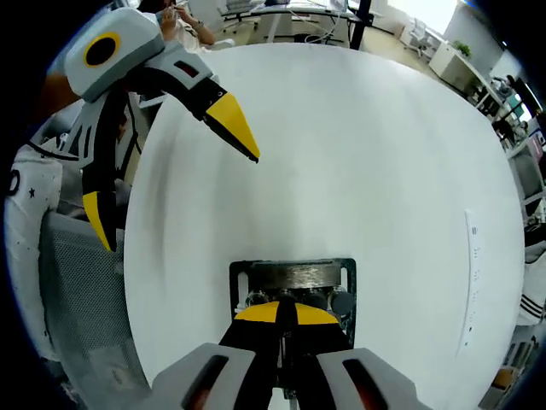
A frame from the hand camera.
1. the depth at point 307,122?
23.2 centimetres
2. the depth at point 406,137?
22.9 centimetres
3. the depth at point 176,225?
20.3 centimetres
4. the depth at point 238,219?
20.3 centimetres
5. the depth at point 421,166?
21.7 centimetres
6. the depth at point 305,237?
19.8 centimetres
